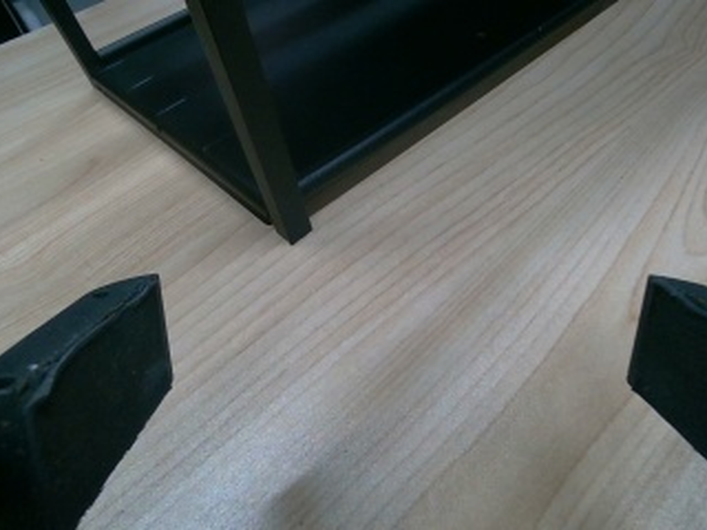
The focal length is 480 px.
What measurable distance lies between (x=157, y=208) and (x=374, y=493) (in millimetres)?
190

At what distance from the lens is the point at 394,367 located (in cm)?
17.7

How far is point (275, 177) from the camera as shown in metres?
0.207

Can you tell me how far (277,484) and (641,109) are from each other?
0.253m

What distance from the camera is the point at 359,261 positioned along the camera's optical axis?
21.4cm

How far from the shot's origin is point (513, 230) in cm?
21.2

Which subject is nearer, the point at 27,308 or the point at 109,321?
the point at 109,321

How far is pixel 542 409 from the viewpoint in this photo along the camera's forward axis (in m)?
0.159

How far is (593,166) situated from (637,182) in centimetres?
2.1

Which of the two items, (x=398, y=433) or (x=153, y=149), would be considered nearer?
(x=398, y=433)

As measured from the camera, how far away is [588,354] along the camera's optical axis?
6.67 inches

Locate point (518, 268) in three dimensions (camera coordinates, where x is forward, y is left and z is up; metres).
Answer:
(0.198, -0.068, -0.001)

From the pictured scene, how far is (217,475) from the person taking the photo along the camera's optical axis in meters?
0.160

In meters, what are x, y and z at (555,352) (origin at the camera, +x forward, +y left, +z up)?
(0.172, -0.072, -0.031)

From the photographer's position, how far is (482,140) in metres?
0.257

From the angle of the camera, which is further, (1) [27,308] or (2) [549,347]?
(1) [27,308]

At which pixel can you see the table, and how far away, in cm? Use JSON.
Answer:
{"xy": [500, 332], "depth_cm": 18.0}

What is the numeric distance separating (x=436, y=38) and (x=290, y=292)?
0.210 m
